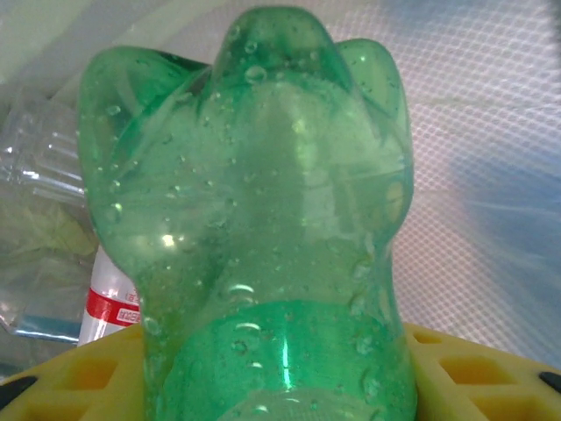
Of the two, pixel (56, 275) and pixel (263, 204), which is closest to the camera? -> pixel (263, 204)
Distance from pixel (70, 262) to pixel (263, 204), in m? A rough figure will do. Leave out the unit. -> 0.26
depth from camera for pixel (440, 375)
[m] A rough figure will do. Leave out the unit. -> 0.06
What distance is pixel (70, 262) from the camera at, in m? A rough figure will do. Leave out the unit. -> 0.27
distance camera pixel (528, 364)
[m] A rough figure will do. Leave out the unit. -> 0.07
Please tell me the depth of pixel (193, 176) as seen from the camera. [m] A rough figure will do. Leave out the unit. -> 0.07
Can you tell how far pixel (60, 357) is from the camera, in m? A rough figure will do. Leave out the unit. -> 0.07
Estimate the distance that separates pixel (440, 375) and pixel (193, 176). [m] A rough figure will do. Leave out the unit. -> 0.06
